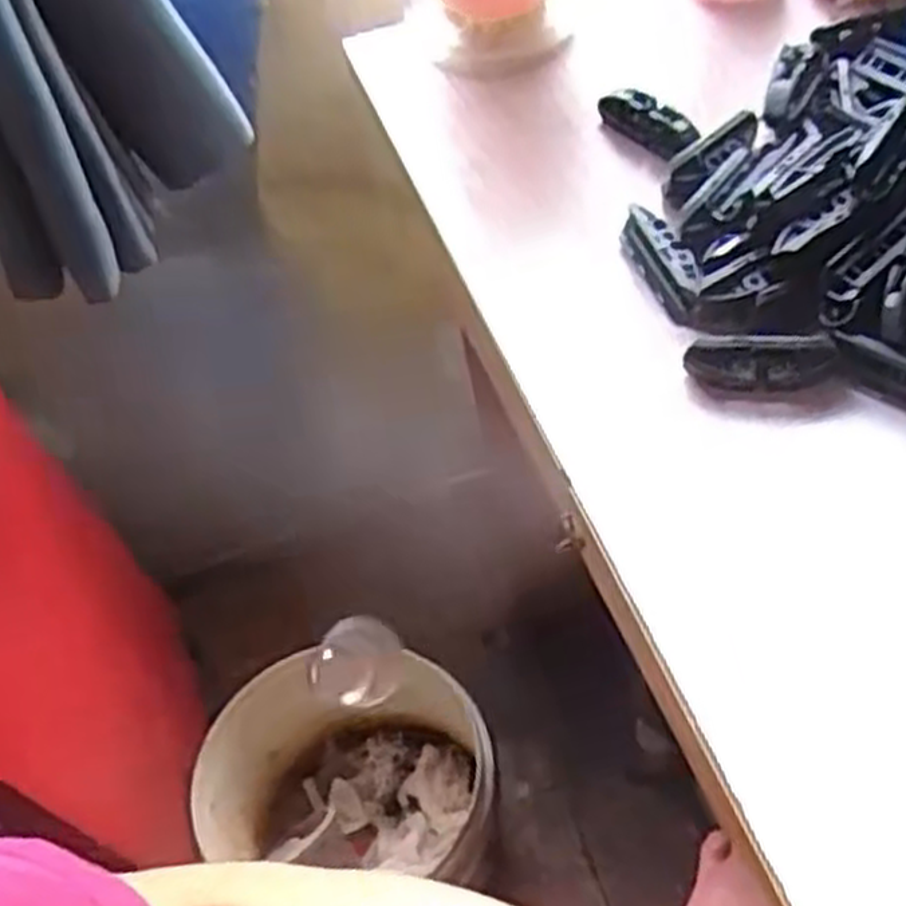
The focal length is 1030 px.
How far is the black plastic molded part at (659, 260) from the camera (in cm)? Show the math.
Opposite edges: (624, 223), (695, 321)
Actual size: about 6.1 cm
Size in pixels = sqrt((695 - 624)^2 + (321 - 223)^2) = 121 px
Depth = focal length * actual size / size in pixels = 1030 * 6.1 / 121 = 51.9 cm
